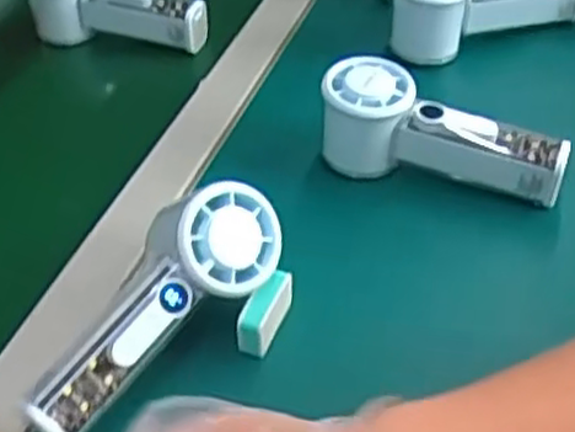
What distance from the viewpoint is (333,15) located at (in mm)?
638

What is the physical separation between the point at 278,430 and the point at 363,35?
0.390 metres

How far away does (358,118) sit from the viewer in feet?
1.668

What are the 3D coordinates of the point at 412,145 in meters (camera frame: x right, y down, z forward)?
(0.077, -0.044, 0.525)

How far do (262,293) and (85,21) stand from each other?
34.7 cm

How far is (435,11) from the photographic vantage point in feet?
1.961

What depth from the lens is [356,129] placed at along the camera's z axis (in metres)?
0.514

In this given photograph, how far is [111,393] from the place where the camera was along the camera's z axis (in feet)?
1.365

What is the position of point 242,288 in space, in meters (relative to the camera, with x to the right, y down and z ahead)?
(-0.023, 0.036, 0.437)

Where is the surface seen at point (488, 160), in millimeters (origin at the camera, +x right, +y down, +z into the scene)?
(120, -34, 511)

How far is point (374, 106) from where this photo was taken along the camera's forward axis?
505 millimetres

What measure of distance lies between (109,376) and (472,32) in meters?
0.387

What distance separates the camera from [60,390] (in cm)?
40.4

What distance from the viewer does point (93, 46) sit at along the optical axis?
69.7cm

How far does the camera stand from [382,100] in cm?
51.0
